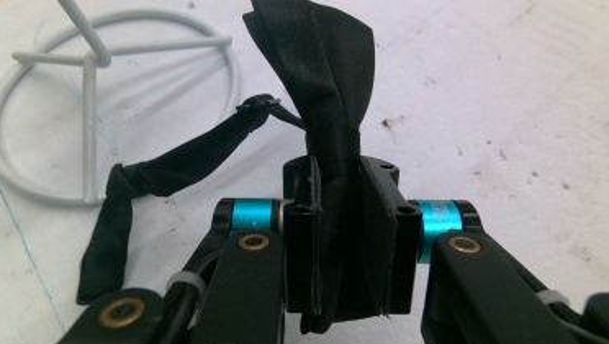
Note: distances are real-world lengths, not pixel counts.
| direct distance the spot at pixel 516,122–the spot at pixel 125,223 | 7.9 inches |
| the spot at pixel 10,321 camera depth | 5.6 inches |
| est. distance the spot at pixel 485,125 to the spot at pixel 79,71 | 9.2 inches |
